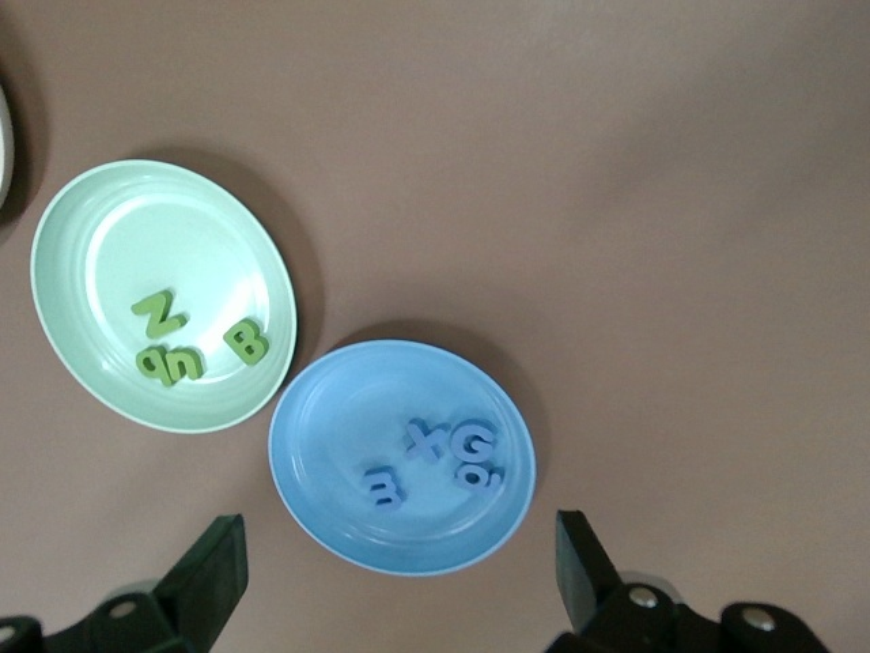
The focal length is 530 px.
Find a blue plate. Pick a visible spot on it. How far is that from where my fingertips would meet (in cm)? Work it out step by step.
Where the fingertips would meet: pixel (403, 520), depth ≈ 16.4 cm
Blue plate: pixel (403, 455), depth ≈ 40.9 cm
Forward = object depth − fingertip depth = 40.9 − 16.4 = 24.5 cm
Right of the fingertips ≈ -1.6 cm
Down from the fingertips ≈ 3.8 cm
Distance = √(forward² + right² + down²) = √(24.5² + (-1.6)² + 3.8²) = 24.8 cm
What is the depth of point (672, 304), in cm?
35.1
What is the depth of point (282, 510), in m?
0.447
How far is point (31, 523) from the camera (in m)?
0.490
